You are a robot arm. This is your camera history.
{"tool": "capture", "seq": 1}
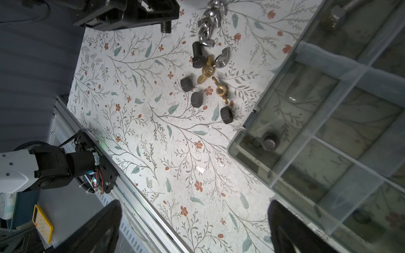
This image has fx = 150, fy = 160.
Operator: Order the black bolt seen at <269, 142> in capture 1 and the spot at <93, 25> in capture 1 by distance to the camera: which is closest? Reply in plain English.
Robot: Of the black bolt seen at <269, 142> in capture 1 and the spot at <93, 25> in capture 1, the camera is closer to the spot at <93, 25> in capture 1.
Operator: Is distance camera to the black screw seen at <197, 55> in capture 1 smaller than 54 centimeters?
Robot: Yes
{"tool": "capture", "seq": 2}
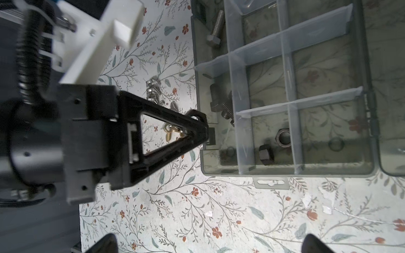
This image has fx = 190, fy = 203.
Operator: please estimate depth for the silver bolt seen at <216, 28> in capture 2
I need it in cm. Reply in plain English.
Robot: The z-distance from the camera to the silver bolt seen at <216, 28> in capture 2 is 30.5 centimeters.
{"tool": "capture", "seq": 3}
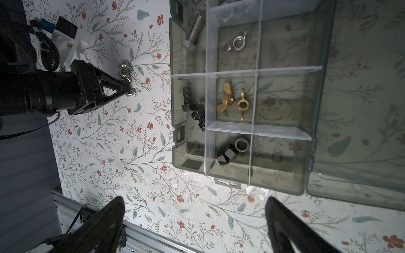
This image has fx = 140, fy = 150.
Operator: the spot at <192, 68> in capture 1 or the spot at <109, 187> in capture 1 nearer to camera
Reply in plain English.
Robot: Looking at the spot at <192, 68> in capture 1 and the spot at <109, 187> in capture 1, what sits nearer the lens is the spot at <192, 68> in capture 1.
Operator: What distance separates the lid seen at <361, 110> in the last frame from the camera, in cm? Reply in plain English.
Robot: Relative to the camera, the lid seen at <361, 110> in the last frame sits at a depth of 18.2 centimeters.
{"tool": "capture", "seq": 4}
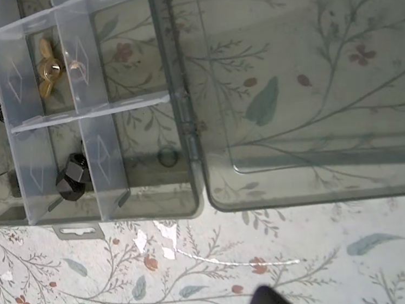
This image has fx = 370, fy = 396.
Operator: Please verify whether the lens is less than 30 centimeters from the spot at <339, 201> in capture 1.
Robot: Yes
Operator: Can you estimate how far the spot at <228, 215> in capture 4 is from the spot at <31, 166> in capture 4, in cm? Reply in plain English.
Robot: The actual distance between the spot at <31, 166> in capture 4 and the spot at <228, 215> in capture 4 is close to 15.6 centimeters.
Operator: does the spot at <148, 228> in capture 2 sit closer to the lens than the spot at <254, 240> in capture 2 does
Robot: No
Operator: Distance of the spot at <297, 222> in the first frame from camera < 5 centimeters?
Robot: No
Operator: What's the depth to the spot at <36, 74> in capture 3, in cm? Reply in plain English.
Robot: The spot at <36, 74> in capture 3 has a depth from the camera of 19.8 centimeters.
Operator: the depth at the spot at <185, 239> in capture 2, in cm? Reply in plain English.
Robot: From the lens, the spot at <185, 239> in capture 2 is about 34.3 centimeters away.
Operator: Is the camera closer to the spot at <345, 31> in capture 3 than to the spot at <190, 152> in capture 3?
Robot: Yes
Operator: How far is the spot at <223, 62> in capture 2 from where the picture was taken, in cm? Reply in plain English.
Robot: The spot at <223, 62> in capture 2 sits 26.4 centimeters from the camera.
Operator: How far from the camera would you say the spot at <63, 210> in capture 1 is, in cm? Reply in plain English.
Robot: Seen from the camera, the spot at <63, 210> in capture 1 lies at a depth of 51.5 centimeters.
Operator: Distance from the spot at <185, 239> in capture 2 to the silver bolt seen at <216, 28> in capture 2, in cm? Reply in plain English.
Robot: The spot at <185, 239> in capture 2 lies at a distance from the silver bolt seen at <216, 28> in capture 2 of about 35.2 centimeters.
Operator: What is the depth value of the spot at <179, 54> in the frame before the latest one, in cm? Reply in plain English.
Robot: In camera coordinates, the spot at <179, 54> in the frame before the latest one has a depth of 23.9 centimeters.
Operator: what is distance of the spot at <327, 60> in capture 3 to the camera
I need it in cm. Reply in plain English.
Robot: The estimated depth of the spot at <327, 60> in capture 3 from the camera is 15.8 centimeters.
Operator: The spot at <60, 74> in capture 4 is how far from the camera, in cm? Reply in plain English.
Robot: The camera depth at the spot at <60, 74> in capture 4 is 28.9 centimeters.
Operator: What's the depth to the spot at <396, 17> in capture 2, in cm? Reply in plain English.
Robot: The spot at <396, 17> in capture 2 appears at a camera distance of 19.2 centimeters.
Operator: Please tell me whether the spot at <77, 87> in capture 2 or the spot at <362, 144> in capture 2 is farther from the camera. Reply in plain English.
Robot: Between the spot at <77, 87> in capture 2 and the spot at <362, 144> in capture 2, the one lying at greater depth is the spot at <362, 144> in capture 2.
